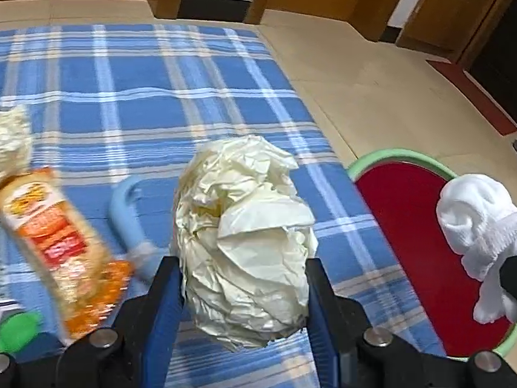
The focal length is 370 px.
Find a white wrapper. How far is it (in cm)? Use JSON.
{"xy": [245, 240], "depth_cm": 9.7}
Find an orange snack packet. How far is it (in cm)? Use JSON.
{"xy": [60, 246], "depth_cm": 17.5}
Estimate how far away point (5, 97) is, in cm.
25.4
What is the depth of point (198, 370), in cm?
17.4
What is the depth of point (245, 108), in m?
0.328
